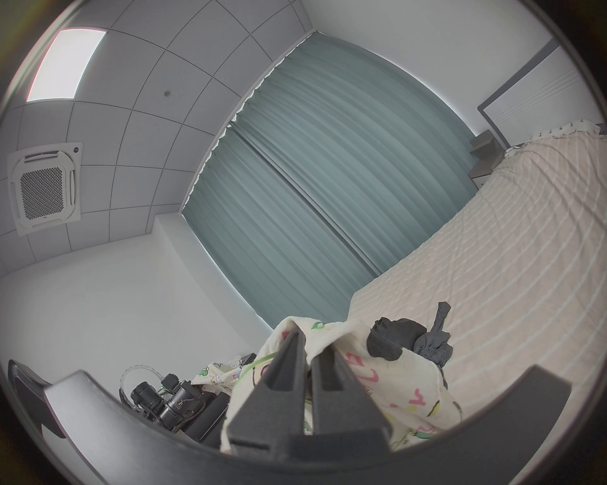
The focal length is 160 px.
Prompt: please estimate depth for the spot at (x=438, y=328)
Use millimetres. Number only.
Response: 470

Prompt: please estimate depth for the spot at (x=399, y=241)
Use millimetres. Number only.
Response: 1426

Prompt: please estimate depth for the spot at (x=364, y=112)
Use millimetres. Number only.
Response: 1264

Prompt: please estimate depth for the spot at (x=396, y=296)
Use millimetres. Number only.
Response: 899

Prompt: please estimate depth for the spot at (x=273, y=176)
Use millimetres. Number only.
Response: 1702

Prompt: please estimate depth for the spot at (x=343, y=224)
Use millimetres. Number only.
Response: 1573

